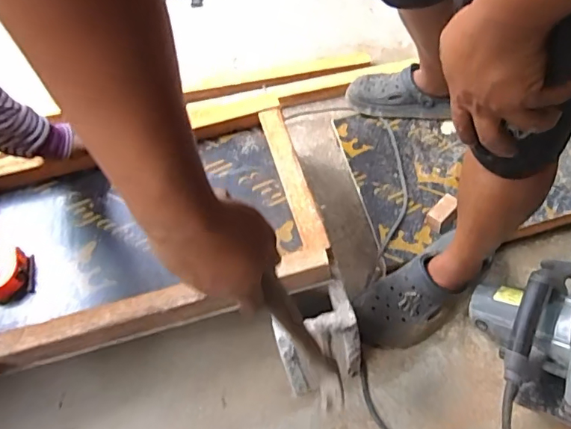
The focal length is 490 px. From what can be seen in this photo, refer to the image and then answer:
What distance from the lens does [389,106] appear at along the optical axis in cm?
111.1

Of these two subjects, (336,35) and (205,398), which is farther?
(336,35)

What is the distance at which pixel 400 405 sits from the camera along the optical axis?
0.80 metres

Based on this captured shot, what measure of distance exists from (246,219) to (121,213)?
0.55 m

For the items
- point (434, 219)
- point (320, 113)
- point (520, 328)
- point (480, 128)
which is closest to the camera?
point (480, 128)

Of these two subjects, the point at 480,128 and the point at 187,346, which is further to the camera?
the point at 187,346

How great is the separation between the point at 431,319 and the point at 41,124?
733mm

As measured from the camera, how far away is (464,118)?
48.8 centimetres

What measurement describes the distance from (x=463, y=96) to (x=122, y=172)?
319 millimetres

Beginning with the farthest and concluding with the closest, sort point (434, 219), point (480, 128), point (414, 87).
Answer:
1. point (414, 87)
2. point (434, 219)
3. point (480, 128)

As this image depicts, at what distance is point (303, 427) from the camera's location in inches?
31.89

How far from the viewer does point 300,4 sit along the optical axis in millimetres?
1550

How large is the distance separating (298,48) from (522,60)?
112.9 cm

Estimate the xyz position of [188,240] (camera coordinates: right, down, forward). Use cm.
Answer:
(-6.7, 1.8, 36.2)

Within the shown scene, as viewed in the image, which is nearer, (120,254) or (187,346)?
(120,254)

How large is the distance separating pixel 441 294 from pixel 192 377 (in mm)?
458

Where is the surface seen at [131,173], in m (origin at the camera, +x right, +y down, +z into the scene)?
(-0.098, -0.027, 0.333)

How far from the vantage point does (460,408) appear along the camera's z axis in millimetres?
776

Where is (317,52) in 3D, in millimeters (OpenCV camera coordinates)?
(97, -476, 1442)

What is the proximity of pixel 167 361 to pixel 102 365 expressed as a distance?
0.400 feet

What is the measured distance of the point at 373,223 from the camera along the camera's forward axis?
3.149 feet

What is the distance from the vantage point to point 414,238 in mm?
929

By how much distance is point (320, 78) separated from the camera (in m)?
1.27
